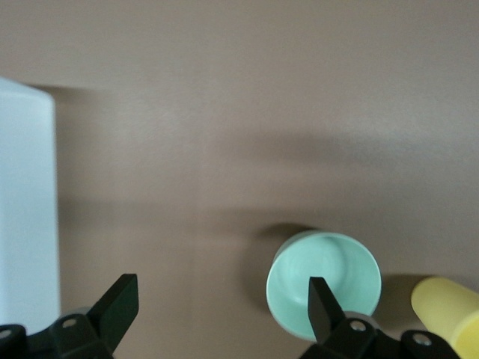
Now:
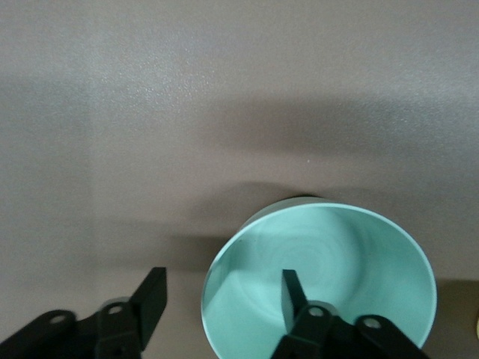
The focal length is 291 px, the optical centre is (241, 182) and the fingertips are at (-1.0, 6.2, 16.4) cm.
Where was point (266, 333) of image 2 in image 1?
[295, 308]
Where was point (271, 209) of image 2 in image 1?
[293, 239]
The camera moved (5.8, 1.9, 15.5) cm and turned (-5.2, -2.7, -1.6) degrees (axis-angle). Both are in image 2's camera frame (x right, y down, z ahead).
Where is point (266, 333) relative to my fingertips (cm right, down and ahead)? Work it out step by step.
In image 1: (295, 308)
Lens distortion: small
With the camera's turn undone = (295, 308) rotated by (5.2, 2.7, 1.6) degrees = (304, 280)
Parallax in y = 280 - 333 = -53 px
Pixels from centre = 280 - 182 = 98 px
Depth = (focal length * move down - pixels from centre * move ahead) / parallax = (291 * 1.9 - 98 * 15.5) / (-53) = (552.9 - 1519) / (-53) = -966.1 / (-53) = 18.2 cm
Right of the camera = (x - centre x) * depth / focal length = (266 - 241) * 18.2 / 291 = 1.6 cm
Down from the camera = (y - centre y) * depth / focal length = (333 - 182) * 18.2 / 291 = 9.4 cm
From the fingertips = (right, down, depth) - fingertips = (1.6, 9.4, 18.2) - (-1.0, 6.2, 16.4) = (2.6, 3.2, 1.8) cm
Would the fingertips close on that exact spot? no
